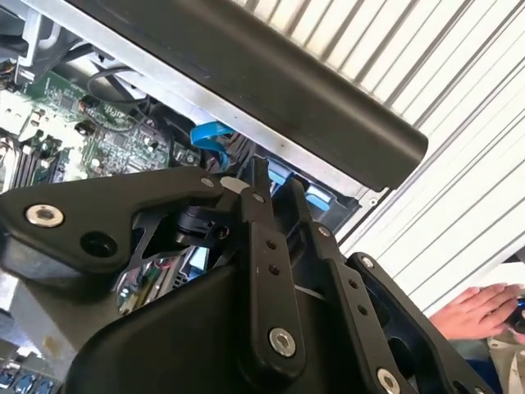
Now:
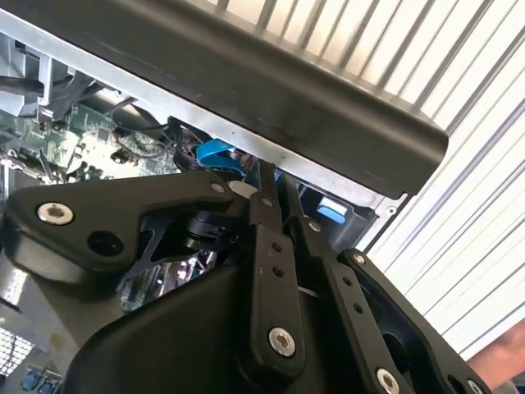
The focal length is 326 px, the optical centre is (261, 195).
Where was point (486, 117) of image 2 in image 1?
[443, 123]
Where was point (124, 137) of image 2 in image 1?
[92, 108]
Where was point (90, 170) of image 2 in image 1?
[48, 139]
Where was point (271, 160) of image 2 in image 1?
[271, 147]
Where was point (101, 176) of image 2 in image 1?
[60, 148]
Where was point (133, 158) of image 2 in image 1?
[100, 131]
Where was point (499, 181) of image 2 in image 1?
[446, 181]
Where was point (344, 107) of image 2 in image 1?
[344, 104]
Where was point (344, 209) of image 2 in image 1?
[328, 198]
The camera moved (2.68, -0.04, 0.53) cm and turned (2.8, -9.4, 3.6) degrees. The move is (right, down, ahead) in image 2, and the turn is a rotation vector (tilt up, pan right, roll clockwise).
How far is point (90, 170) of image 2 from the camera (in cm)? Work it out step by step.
In image 1: (48, 139)
Lens distortion: small
With the camera's turn undone = (48, 139) rotated by (-2.8, 9.4, -3.6) degrees = (116, 170)
Disparity in x = 116 - 90 = 26 px
Pixels from centre = 116 - 261 = -145 px
Depth = (focal length * move right - pixels from centre * move ahead) / disparity = (326 * 2.68 - (-145) * 0.53) / 26 = (873.68 - (-76.85)) / 26 = 950.53 / 26 = 36.6 cm
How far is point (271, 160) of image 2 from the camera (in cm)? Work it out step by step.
In image 1: (271, 147)
Lens distortion: small
With the camera's turn undone = (271, 147) rotated by (-2.8, 9.4, -3.6) degrees = (322, 160)
Disparity in x = 322 - 271 = 51 px
Pixels from centre = 322 - 261 = 61 px
Depth = (focal length * move right - pixels from centre * move ahead) / disparity = (326 * 2.68 - 61 * 0.53) / 51 = (873.68 - 32.33) / 51 = 841.35 / 51 = 16.5 cm
